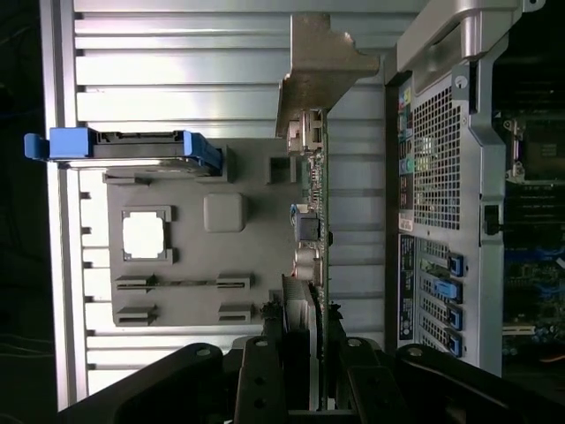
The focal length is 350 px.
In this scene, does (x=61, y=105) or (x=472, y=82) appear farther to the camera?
(x=61, y=105)

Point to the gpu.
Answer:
(318, 221)

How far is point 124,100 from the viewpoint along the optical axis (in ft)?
1.278

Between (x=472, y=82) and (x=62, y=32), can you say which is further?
(x=62, y=32)

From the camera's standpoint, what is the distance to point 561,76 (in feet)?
1.220

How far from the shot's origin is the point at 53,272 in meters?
0.396

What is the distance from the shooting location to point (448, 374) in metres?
0.090

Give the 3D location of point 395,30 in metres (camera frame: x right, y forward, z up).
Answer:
(0.126, 0.383, 0.207)

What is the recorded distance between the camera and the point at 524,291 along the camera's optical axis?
386 mm

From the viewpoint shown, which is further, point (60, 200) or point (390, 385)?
point (60, 200)

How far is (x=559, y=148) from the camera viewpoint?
37.6 cm

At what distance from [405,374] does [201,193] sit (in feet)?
1.059

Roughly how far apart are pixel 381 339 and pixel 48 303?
4.489 ft

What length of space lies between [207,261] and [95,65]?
254 millimetres

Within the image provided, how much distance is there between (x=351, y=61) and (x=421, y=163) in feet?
0.819

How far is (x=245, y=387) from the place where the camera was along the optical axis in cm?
8.2

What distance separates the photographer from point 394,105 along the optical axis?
37.3cm

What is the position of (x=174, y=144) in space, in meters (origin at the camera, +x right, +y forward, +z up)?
(-0.074, 0.238, 0.049)
